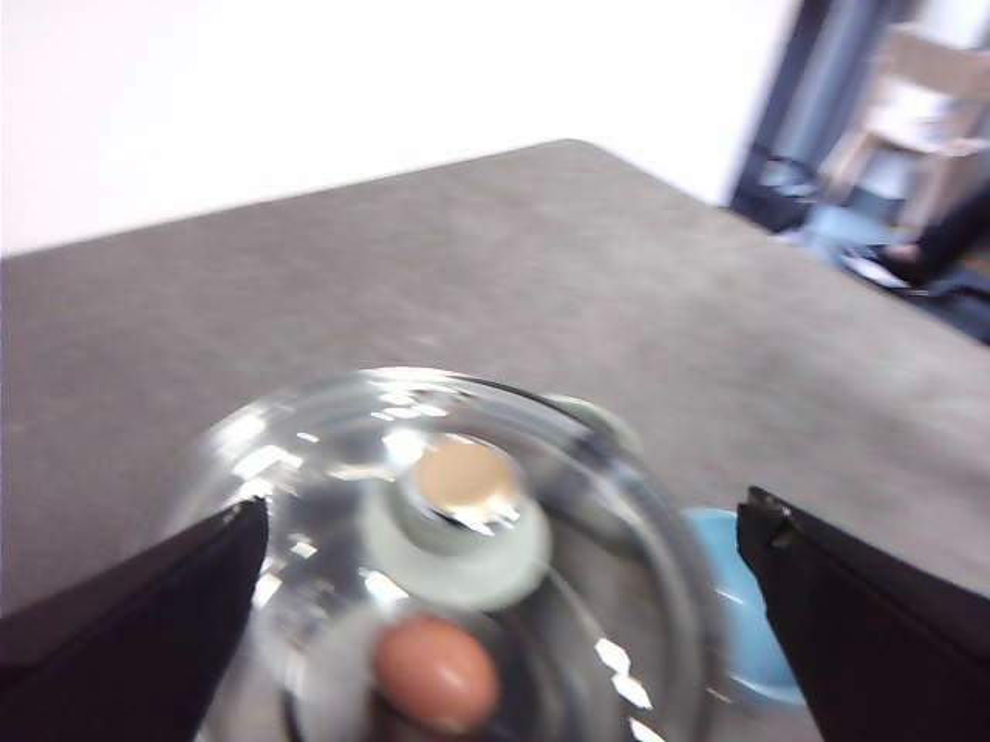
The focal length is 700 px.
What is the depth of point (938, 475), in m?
0.616
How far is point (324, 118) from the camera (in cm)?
77.4
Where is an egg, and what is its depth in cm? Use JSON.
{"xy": [438, 674], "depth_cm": 31.3}
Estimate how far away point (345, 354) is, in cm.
60.6
